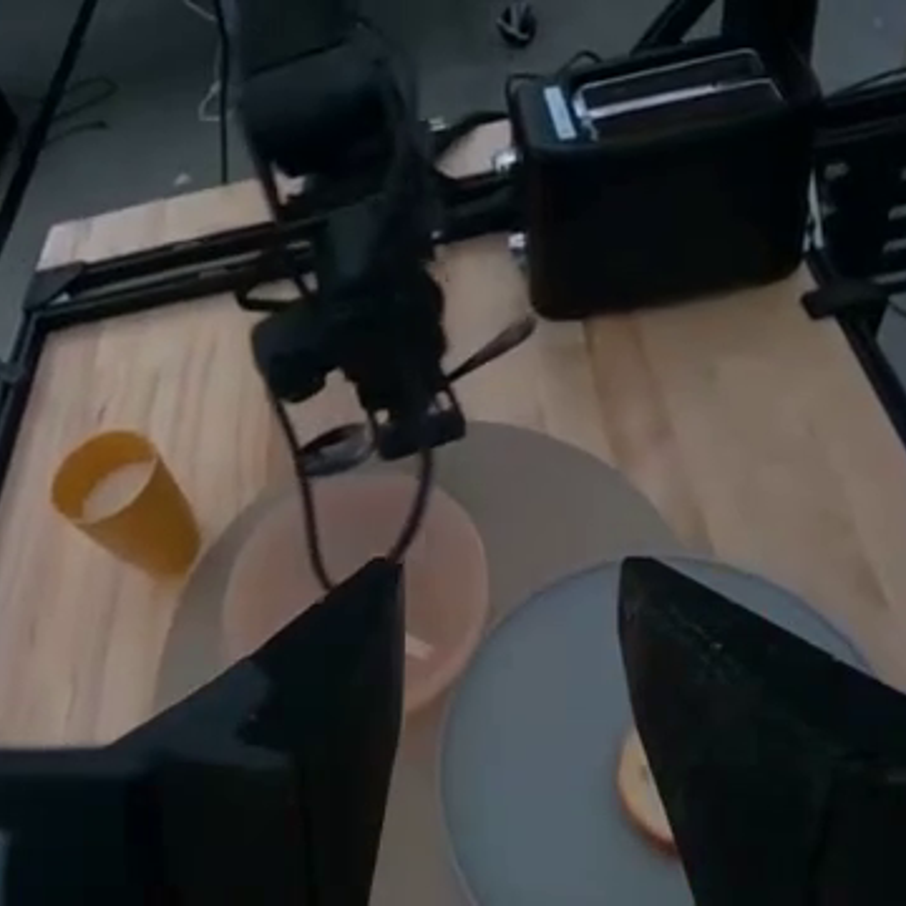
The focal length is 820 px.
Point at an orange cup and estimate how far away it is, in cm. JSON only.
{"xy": [119, 494], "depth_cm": 59.0}
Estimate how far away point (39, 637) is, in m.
0.618
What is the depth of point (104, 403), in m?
0.764
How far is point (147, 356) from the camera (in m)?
0.795
